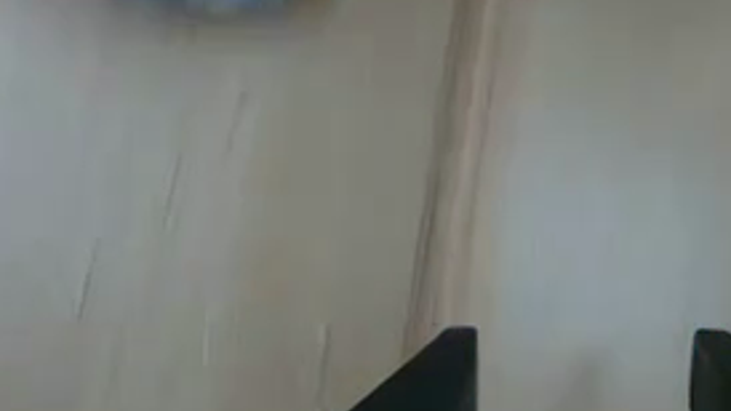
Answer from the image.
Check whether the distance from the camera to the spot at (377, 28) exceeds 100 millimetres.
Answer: yes
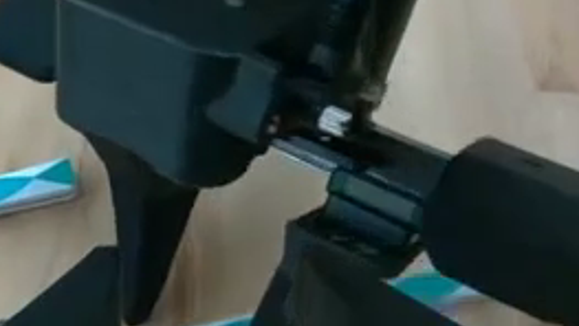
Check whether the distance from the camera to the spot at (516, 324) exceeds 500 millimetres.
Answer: no
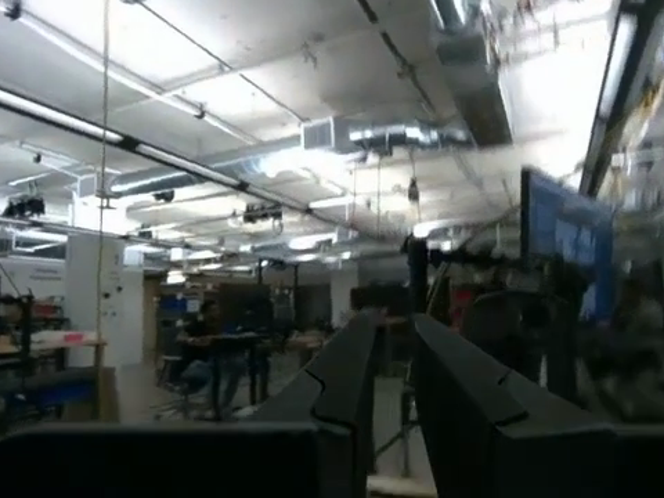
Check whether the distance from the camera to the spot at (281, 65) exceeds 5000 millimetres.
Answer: no
